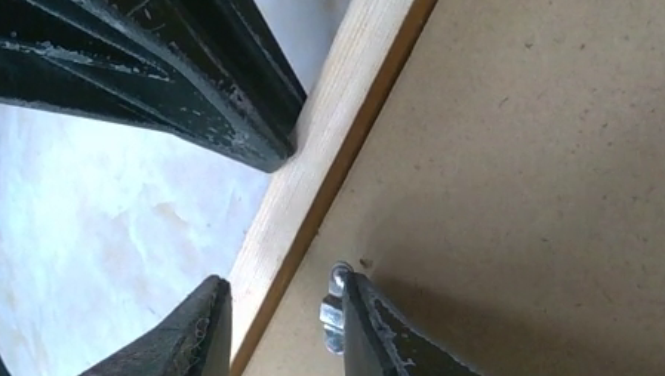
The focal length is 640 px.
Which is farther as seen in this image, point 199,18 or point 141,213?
point 141,213

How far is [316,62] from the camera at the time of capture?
172 mm

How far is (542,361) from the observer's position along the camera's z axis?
4.85 inches

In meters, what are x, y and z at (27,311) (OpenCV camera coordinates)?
(-0.158, 0.064, 0.323)

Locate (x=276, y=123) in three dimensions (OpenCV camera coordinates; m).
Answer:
(-0.013, -0.015, 0.147)

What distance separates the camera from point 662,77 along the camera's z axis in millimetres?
105

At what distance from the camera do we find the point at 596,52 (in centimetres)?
11.1

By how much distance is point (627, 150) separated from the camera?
11.0cm

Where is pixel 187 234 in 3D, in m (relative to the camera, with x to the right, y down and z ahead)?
(-0.051, 0.016, 0.220)

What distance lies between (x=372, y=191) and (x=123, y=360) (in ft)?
0.234

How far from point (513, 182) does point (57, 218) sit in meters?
0.231

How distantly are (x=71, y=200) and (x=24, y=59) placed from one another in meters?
0.147

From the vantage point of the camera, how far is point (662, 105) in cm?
10.5

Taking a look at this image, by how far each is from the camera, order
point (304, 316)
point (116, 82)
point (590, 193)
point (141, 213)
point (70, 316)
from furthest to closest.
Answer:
1. point (70, 316)
2. point (141, 213)
3. point (304, 316)
4. point (116, 82)
5. point (590, 193)

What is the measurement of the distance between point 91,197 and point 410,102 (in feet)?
0.576

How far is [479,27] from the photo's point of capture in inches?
4.91

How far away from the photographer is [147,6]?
0.112 metres

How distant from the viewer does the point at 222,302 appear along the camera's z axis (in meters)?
0.125

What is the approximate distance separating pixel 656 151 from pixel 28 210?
0.286 m

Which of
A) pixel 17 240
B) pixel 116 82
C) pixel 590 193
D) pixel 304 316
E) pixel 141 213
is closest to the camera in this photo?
pixel 590 193

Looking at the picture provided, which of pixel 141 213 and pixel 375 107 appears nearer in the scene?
pixel 375 107

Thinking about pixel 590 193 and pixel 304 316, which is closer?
pixel 590 193

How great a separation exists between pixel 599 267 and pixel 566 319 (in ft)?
0.039
